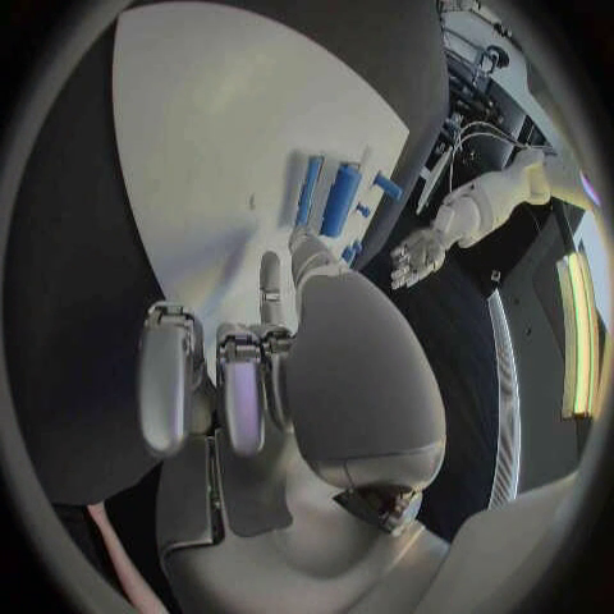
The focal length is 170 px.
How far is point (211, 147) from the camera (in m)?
0.070
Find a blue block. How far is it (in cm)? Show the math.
Pixel: (343, 197)
Edge pixels: (327, 196), (351, 204)
Size in pixels = √((351 − 327)² + (204 − 196)²) = 25 px
True size ≈ 2.4 cm
Depth = focal length × true size / size in pixels = 170 × 2.4 / 25 = 16.3 cm
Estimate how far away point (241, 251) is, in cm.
13.4
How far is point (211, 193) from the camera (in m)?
0.086
